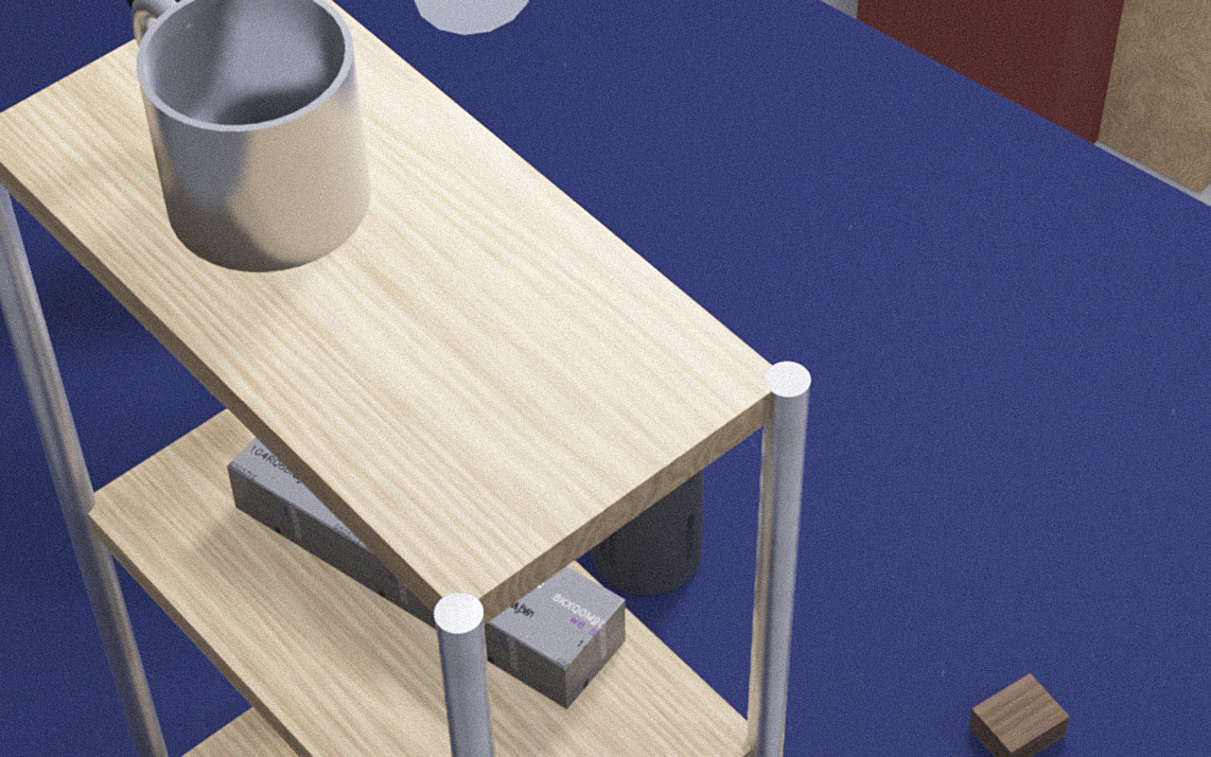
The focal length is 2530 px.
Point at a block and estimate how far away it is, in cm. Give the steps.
Pixel: (1019, 720)
Opposite edges: (983, 744), (1053, 700)
Size in pixels = √((1053 - 983)² + (744 - 700)²) = 83 px
Actual size ≈ 4.7 cm
Distance from the camera = focal length · actual size / size in pixels = 2530 · 4.7 / 83 = 143.3 cm
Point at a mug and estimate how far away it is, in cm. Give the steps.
Pixel: (260, 169)
Opposite edges: (152, 142), (362, 116)
Size in pixels = √((362 - 152)² + (142 - 116)²) = 212 px
Actual size ≈ 7.8 cm
Distance from the camera = focal length · actual size / size in pixels = 2530 · 7.8 / 212 = 93.1 cm
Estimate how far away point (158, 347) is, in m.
1.627
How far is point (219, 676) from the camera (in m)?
1.467
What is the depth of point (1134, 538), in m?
1.519
